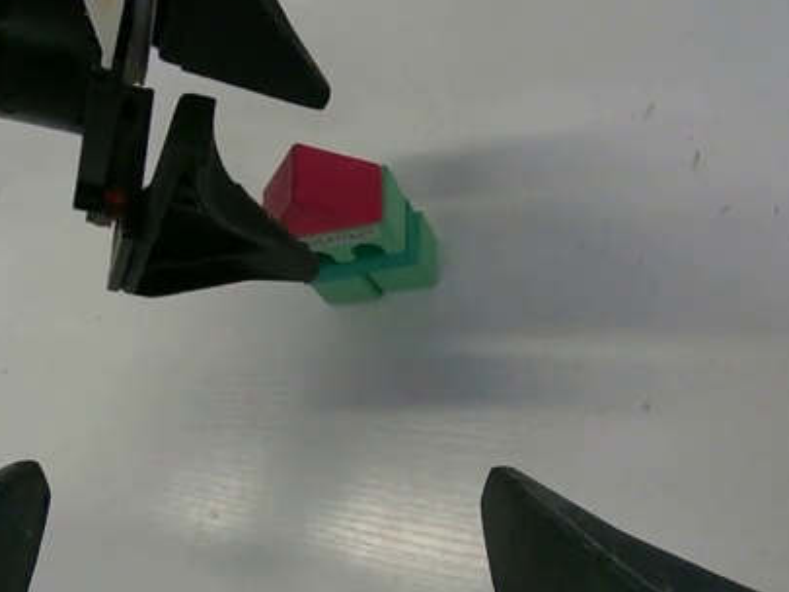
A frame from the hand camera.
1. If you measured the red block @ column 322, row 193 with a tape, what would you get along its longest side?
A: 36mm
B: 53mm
B
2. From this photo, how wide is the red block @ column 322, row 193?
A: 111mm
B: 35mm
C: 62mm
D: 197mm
B
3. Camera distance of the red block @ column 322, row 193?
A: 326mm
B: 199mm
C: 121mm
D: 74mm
A
